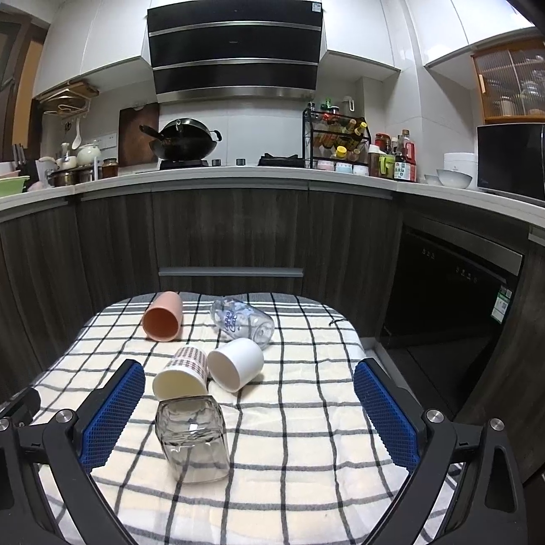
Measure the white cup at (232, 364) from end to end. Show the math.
Actual size: about 8.6 cm
Edge pixels: (213, 380), (257, 345)
Apparent size = sqrt((257 - 213)^2 + (380 - 345)^2) = 56 px
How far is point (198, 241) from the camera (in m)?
0.98
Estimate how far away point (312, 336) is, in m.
0.50
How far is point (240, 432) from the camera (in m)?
0.29
